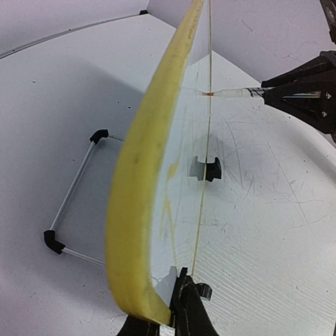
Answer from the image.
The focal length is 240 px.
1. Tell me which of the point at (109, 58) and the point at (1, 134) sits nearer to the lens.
point at (1, 134)
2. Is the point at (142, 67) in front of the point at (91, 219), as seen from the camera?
No
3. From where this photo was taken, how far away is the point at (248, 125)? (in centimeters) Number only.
44.3
